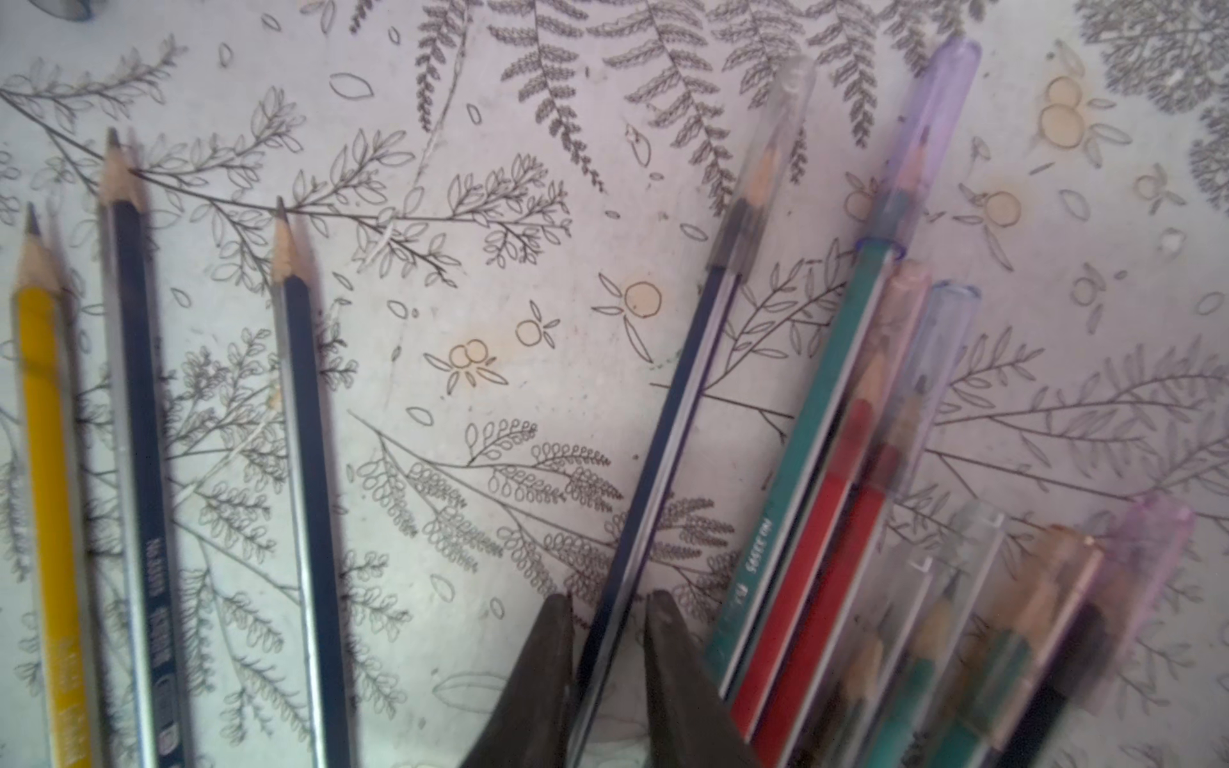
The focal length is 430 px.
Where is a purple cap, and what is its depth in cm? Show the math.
Location: (936, 102)
Opposite edges: (901, 131), (947, 148)
Apparent size = √((947 - 901)² + (148 - 131)²) = 49 px
Real size ≈ 1.2 cm
Depth = focal length · real size / apparent size = 430 · 1.2 / 49 = 10.5 cm
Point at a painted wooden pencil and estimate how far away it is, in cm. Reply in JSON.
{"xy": [292, 297], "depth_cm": 9.6}
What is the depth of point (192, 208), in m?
0.101
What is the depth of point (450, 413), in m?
0.100
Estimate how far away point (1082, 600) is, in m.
0.098
